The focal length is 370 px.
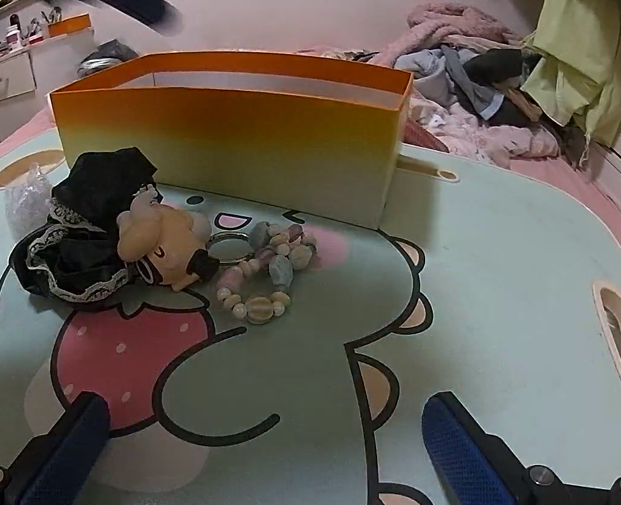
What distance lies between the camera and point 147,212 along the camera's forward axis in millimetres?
139

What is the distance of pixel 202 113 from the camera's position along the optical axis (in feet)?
0.590

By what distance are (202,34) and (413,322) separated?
1.500 metres

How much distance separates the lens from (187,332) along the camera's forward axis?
0.135 m

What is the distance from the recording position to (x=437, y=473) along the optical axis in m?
0.097

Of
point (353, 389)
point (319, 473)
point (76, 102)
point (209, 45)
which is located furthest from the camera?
point (209, 45)

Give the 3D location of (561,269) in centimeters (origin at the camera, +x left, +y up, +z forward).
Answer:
(-15.4, -0.6, 18.9)

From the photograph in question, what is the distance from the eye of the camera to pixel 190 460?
9.5 centimetres

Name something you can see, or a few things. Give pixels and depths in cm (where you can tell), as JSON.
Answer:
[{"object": "bead string", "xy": [266, 278]}, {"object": "clear crinkled bag", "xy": [25, 200]}, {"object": "orange box", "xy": [230, 127], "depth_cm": 18.0}, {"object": "black lace cloth", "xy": [85, 242]}, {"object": "plush doll keychain", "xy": [158, 242], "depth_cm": 13.9}]

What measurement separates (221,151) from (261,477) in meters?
0.159

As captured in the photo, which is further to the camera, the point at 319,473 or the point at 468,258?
the point at 468,258

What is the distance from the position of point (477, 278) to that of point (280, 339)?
10.5 centimetres

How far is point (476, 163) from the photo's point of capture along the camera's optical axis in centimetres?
29.6

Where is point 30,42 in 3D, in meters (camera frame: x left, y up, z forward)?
(1.058, 0.889, 0.991)

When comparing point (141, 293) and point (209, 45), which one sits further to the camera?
point (209, 45)

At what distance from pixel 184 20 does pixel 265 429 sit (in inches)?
61.63

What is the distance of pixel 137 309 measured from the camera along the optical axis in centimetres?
14.1

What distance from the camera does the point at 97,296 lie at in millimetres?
129
